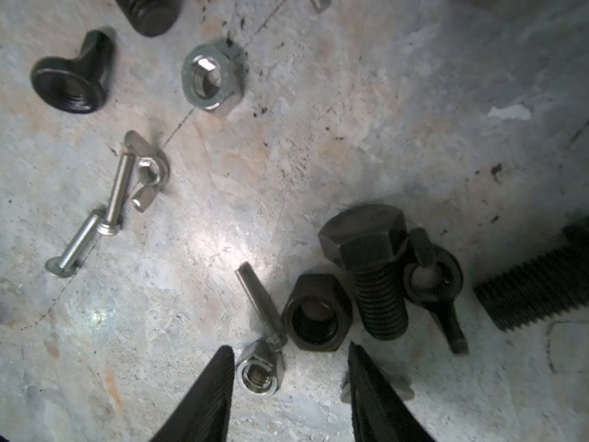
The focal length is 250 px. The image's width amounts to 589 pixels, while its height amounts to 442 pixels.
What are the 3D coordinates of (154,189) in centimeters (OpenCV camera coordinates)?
(-5.8, -1.2, 9.9)

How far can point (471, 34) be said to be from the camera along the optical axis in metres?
0.077

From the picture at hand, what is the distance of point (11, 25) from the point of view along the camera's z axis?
101mm

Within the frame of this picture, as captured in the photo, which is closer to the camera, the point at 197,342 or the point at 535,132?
the point at 535,132

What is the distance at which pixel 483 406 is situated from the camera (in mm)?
99

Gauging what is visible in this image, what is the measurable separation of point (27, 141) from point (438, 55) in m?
0.176

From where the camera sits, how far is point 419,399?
103 millimetres

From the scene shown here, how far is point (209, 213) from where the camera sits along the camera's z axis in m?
0.102

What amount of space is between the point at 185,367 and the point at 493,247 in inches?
5.44

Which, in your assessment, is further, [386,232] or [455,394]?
[455,394]

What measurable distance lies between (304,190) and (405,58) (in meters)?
0.051

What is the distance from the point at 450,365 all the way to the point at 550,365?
0.031 m

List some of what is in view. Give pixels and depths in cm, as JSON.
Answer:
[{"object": "silver nut", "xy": [259, 377], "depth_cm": 10.7}]

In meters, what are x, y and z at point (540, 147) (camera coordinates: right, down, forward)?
(0.075, -0.021, 0.080)

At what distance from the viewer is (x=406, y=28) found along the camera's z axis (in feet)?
0.261

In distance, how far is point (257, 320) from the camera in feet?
0.355

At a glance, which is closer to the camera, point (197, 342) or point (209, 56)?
point (209, 56)

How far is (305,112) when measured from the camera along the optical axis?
89 millimetres
